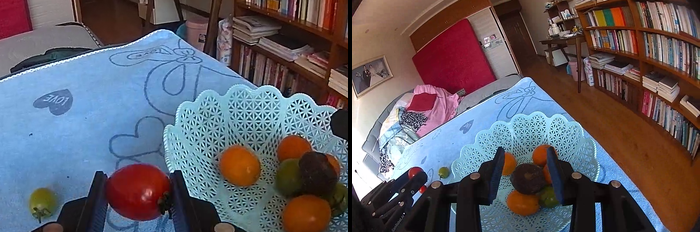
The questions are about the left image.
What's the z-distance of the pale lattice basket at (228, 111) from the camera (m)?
0.282 m
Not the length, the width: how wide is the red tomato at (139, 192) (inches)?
1.0 in
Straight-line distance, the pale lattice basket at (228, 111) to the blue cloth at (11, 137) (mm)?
277 mm
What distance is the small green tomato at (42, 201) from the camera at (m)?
0.221 m
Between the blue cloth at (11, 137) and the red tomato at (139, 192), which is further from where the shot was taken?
the blue cloth
